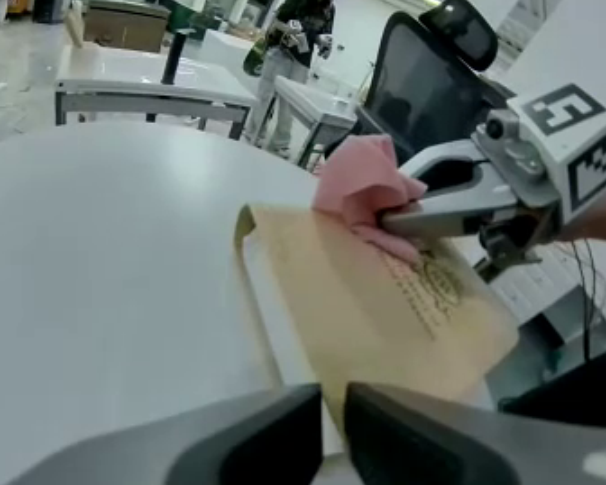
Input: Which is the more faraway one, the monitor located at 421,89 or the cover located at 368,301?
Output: The monitor, it's more distant.
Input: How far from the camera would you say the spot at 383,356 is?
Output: The camera is 0.4 ft from the spot at 383,356.
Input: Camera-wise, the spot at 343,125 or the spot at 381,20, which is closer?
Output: The spot at 343,125, I think.
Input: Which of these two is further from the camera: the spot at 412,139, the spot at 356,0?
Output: the spot at 356,0
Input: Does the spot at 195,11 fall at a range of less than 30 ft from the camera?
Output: yes
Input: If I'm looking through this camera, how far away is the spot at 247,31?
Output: 15.5 ft.
